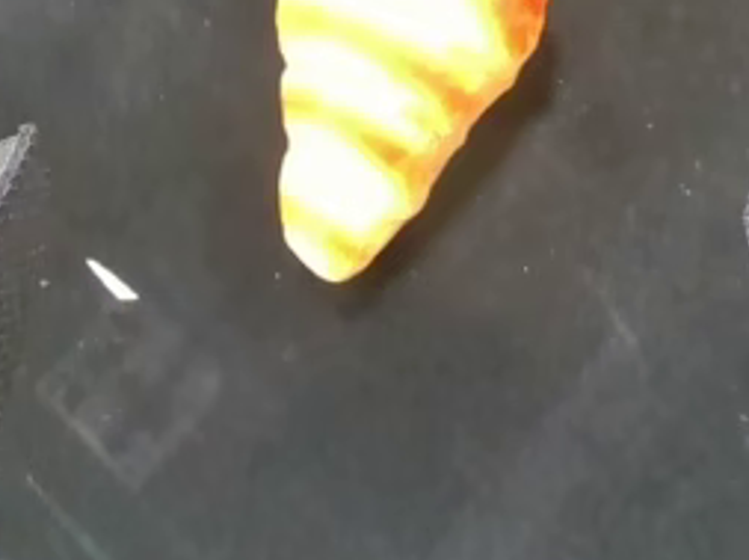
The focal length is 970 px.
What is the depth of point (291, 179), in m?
0.284
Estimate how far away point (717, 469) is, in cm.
25.8
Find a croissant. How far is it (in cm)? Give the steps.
Pixel: (404, 48)
Edge pixels: (279, 50), (539, 40)
Span in the image = √((539 − 279)² + (50 − 40)²) = 260 px
Physical span ≈ 7.7 cm
Distance = focal length × physical span / span in the image = 970 × 7.7 / 260 = 28.7 cm
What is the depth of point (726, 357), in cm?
26.4
